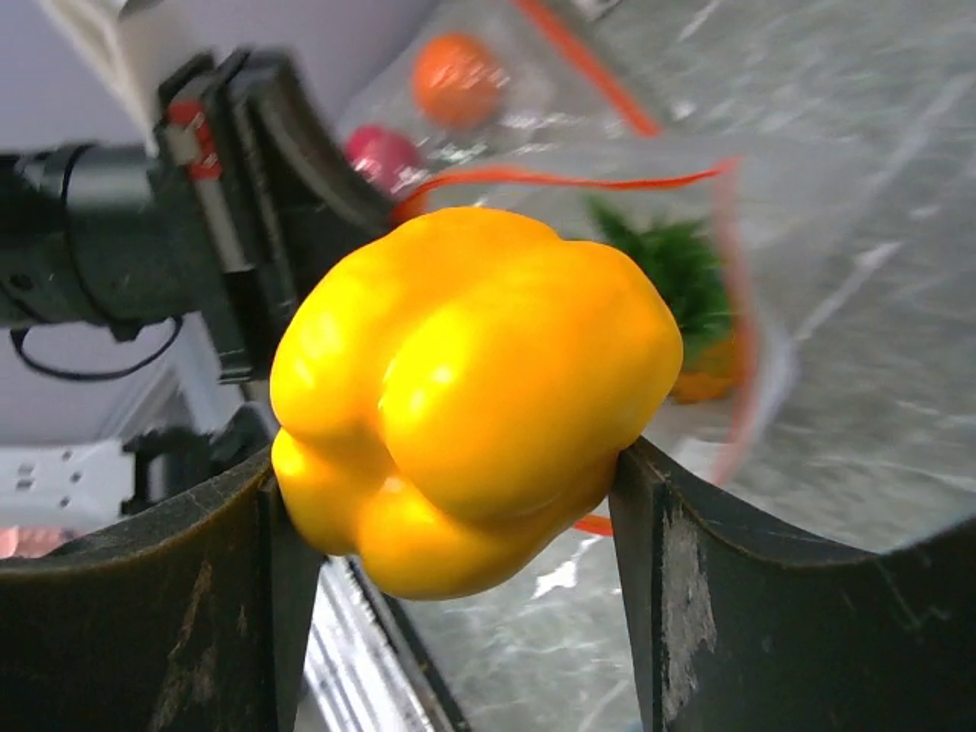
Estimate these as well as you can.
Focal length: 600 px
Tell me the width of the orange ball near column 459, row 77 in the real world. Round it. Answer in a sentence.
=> The real width of the orange ball near column 459, row 77 is roughly 0.08 m.
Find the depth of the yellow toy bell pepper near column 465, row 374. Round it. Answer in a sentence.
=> In camera coordinates, the yellow toy bell pepper near column 465, row 374 has a depth of 0.09 m.
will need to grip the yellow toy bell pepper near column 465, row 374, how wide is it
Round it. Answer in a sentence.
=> From the image, the width of the yellow toy bell pepper near column 465, row 374 is estimated at 0.07 m.
